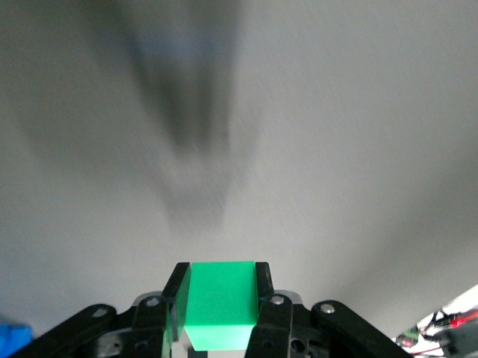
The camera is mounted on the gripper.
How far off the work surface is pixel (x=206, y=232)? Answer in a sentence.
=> Its height is 0 mm.
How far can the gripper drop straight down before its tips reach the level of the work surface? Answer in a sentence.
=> The drop is 79 mm.
